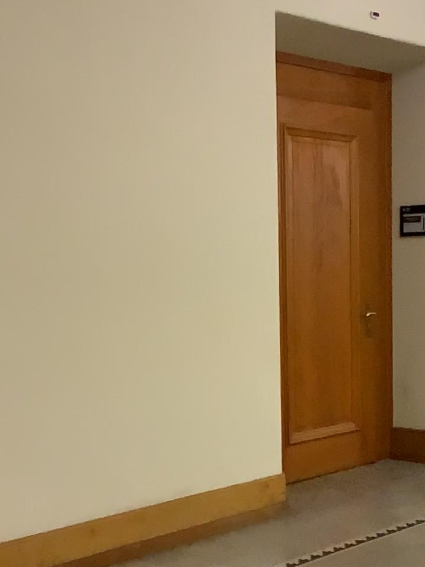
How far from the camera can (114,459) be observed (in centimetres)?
442

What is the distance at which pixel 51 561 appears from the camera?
4133 millimetres

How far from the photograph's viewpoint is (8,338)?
403 cm

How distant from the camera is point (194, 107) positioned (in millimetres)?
4747

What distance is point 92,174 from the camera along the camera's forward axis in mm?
4324

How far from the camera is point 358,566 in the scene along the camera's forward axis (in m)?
4.08

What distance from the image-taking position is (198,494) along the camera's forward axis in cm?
475

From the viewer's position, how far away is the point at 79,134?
4272mm

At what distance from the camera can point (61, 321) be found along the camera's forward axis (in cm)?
421
